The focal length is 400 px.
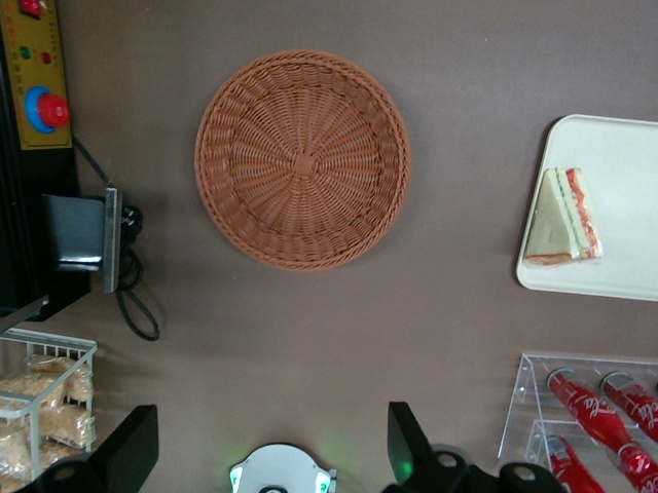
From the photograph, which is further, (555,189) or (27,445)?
(27,445)

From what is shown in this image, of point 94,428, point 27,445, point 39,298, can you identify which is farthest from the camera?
point 94,428

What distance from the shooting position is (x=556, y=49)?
1.774ft

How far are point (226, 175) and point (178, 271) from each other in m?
0.19

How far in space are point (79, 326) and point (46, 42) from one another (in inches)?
17.20

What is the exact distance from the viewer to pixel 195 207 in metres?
0.62

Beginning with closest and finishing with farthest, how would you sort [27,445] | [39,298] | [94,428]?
1. [39,298]
2. [27,445]
3. [94,428]

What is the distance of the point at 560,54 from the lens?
0.54 m

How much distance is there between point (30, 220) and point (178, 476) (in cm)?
54.9

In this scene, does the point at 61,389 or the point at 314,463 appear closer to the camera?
the point at 61,389

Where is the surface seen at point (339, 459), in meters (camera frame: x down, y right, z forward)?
(0.392, 0.015, 0.747)

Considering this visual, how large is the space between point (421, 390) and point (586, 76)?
1.795 feet

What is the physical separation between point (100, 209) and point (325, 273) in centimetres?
34.0

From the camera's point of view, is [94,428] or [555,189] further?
[94,428]

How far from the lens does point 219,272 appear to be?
64.5cm

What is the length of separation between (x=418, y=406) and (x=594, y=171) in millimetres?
475

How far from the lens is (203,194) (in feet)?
1.81

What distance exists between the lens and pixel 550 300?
646mm

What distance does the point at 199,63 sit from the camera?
55.6 centimetres

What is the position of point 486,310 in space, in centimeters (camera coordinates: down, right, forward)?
(9.7, 25.4, 65.3)

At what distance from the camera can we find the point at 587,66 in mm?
545

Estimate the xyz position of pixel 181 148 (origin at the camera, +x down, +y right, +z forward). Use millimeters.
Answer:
(-153, -223, 590)

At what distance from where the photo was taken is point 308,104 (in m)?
0.56
